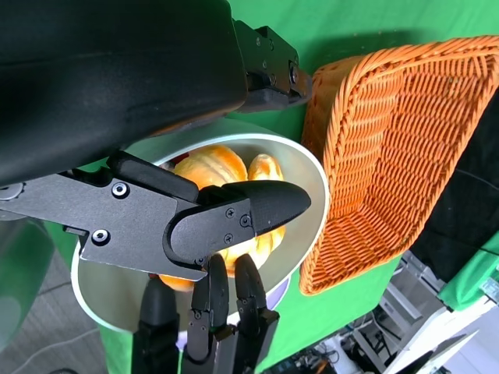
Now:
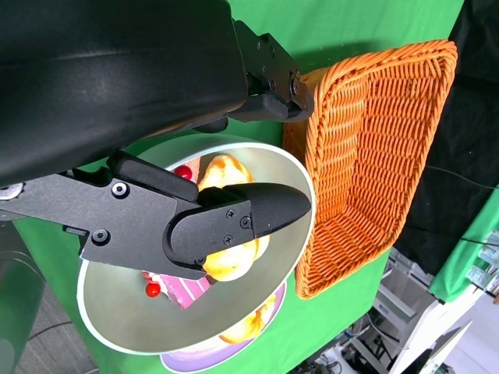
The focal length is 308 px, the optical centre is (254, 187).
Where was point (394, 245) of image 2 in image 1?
[408, 249]
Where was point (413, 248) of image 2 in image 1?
[428, 251]
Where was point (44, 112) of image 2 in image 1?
on the gripper
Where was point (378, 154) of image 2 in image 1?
[404, 155]
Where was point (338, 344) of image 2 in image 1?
[338, 334]
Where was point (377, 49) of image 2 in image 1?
[418, 41]
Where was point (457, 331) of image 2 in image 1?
[462, 337]
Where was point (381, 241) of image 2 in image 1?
[395, 245]
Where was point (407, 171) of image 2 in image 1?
[432, 176]
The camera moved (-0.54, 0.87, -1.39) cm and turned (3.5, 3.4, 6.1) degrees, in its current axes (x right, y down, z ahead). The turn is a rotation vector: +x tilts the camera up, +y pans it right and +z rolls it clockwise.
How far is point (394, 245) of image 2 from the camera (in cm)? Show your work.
Match in image 1: (408, 249)
Lens distortion: small
Corrected for the turn = (408, 249) rotated by (-3.5, -3.4, -6.1) degrees = (394, 251)
Parallax in y = 251 - 245 = 6 px, too small to triangulate
Depth by eye ≈ 107.2 cm
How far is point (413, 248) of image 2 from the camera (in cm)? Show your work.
Match in image 1: (428, 251)
Lens distortion: small
Corrected for the turn = (428, 251) rotated by (-3.5, -3.4, -6.1) degrees = (413, 251)
Parallax in y = 251 - 248 = 3 px, too small to triangulate
Depth by eye ≈ 100.6 cm
